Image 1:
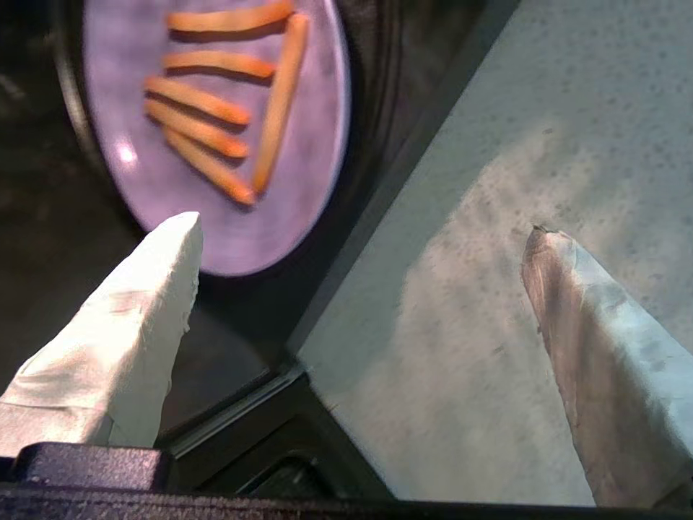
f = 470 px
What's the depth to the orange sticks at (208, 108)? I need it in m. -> 0.254 m
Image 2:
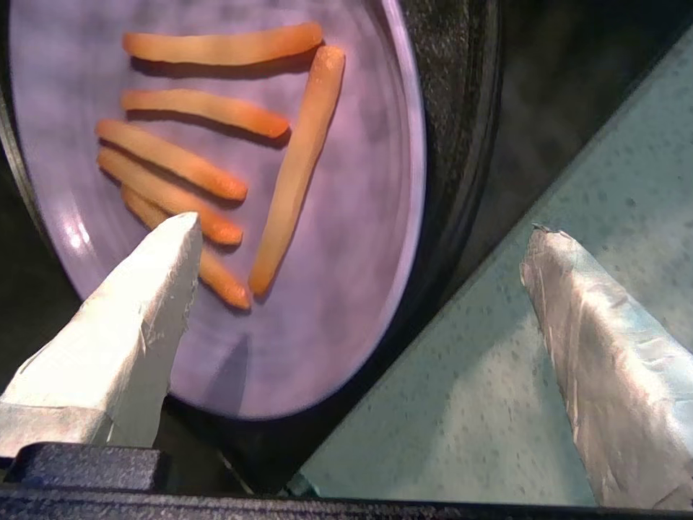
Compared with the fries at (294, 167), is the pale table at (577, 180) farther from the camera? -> Yes
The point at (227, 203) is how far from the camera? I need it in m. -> 0.177 m
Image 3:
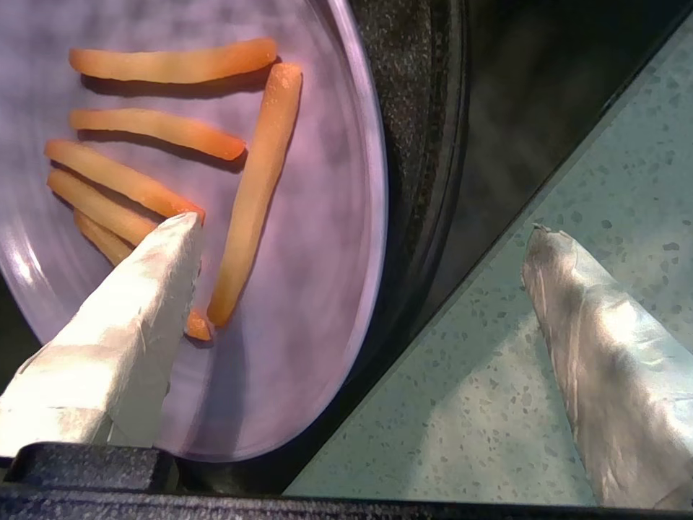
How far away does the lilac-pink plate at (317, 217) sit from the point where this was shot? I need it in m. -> 0.136 m
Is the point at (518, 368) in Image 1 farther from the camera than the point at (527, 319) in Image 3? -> Yes
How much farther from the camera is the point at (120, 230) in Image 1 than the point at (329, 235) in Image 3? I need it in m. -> 0.222 m
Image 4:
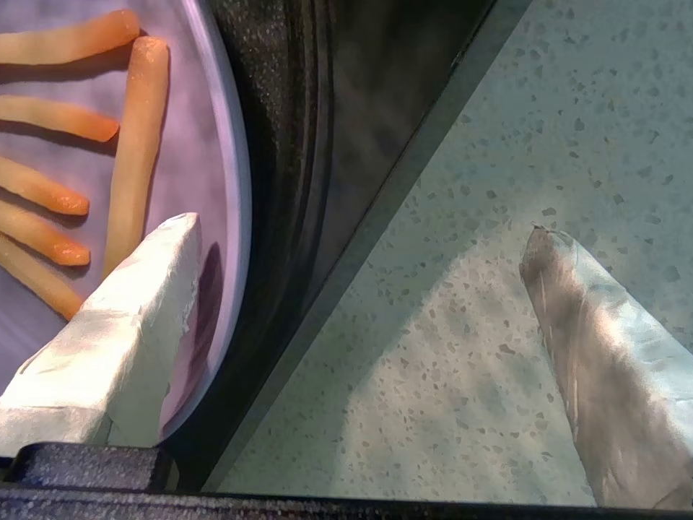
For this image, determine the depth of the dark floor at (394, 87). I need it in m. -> 0.112 m
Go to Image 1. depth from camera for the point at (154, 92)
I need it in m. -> 0.281 m
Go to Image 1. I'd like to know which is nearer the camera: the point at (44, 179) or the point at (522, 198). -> The point at (522, 198)
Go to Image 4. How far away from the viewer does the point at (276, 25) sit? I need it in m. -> 0.115 m
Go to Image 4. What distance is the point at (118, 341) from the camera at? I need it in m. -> 0.081 m
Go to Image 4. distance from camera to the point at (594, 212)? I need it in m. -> 0.153 m
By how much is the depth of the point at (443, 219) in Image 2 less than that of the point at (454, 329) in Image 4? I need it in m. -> 0.045 m
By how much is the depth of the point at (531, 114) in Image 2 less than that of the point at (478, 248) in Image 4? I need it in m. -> 0.047 m
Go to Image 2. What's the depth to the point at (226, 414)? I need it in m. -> 0.177 m
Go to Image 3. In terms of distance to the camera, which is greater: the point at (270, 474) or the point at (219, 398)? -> The point at (270, 474)
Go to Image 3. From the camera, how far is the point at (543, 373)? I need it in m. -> 0.185 m
